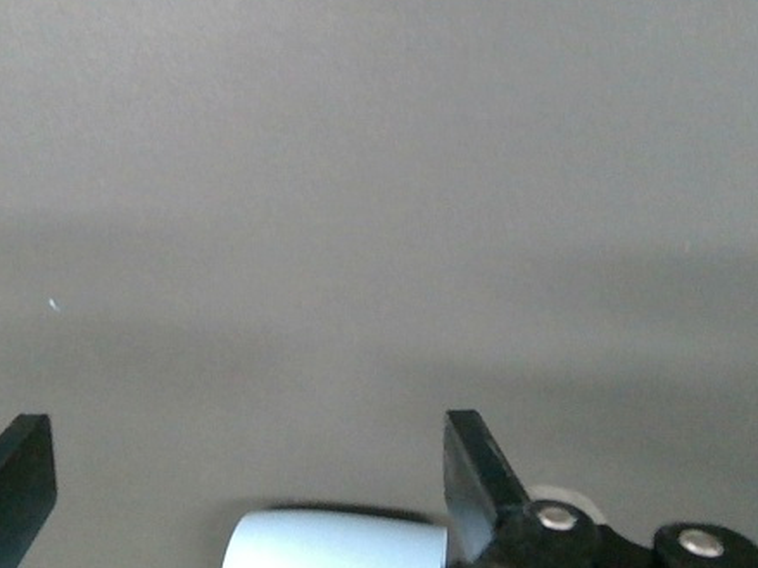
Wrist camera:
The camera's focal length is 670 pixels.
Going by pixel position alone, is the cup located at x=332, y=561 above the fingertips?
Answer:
No.
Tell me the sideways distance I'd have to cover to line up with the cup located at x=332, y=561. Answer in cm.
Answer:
Maybe 2.9 centimeters to the right.
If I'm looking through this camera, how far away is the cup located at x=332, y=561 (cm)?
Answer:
I'd say 32.4 centimeters.
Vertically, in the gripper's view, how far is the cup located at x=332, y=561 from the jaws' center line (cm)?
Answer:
That's 12.6 centimeters down, gripper frame.
